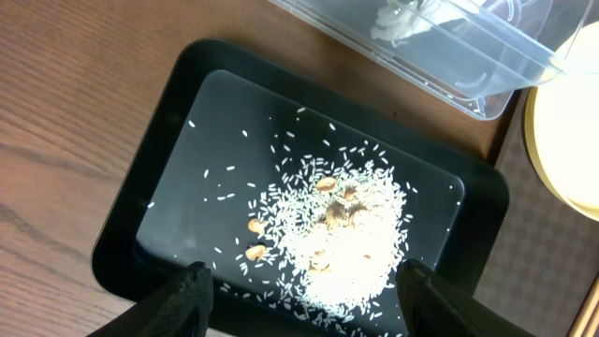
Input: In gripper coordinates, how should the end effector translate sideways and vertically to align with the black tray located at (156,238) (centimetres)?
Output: 11.4 left, 8.2 down
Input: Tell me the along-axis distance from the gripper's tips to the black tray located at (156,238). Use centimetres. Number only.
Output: 11.9
